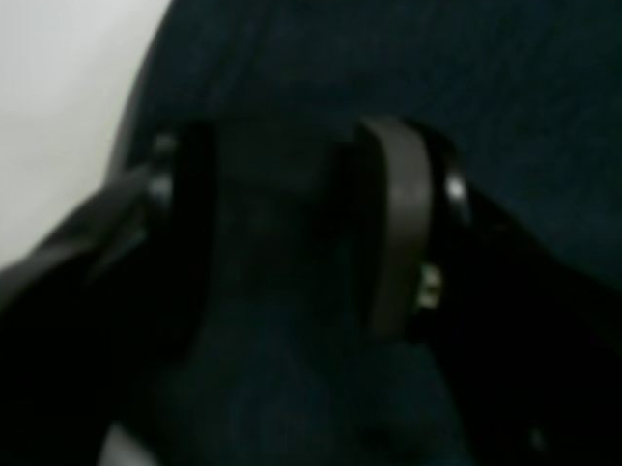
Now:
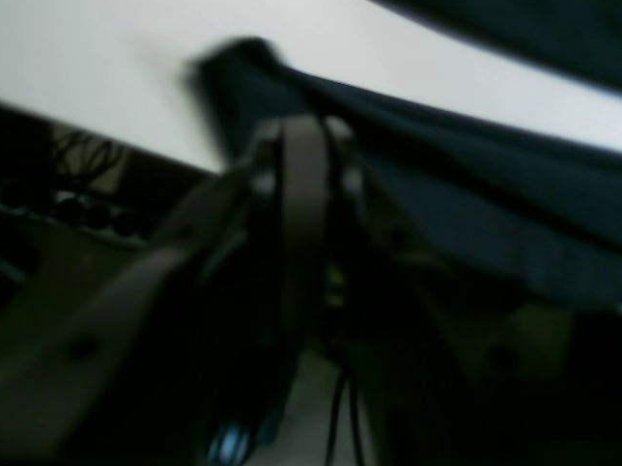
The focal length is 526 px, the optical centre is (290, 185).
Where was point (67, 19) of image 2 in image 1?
out of view
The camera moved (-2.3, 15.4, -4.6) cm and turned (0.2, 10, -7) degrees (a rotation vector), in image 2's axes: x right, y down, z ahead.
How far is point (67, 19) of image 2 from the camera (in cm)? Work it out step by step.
Match in image 1: out of view, so can't triangulate
Estimated depth ≈ 15.8 cm
